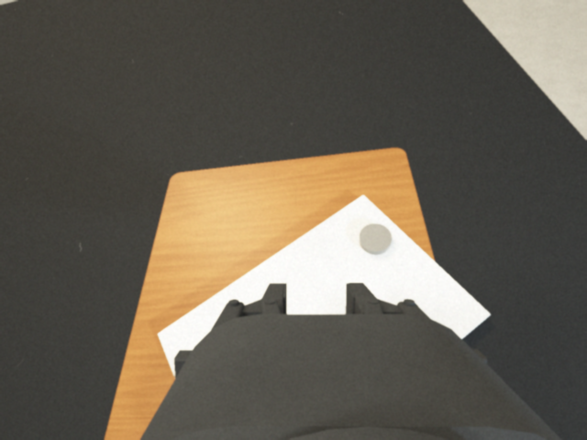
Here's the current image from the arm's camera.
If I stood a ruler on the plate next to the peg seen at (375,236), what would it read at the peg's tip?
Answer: Roughly 0.7 centimetres
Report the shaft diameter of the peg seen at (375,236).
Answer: Roughly 2.7 centimetres
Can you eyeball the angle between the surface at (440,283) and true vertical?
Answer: Roughly 90°
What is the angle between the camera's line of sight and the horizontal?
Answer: Roughly 57°
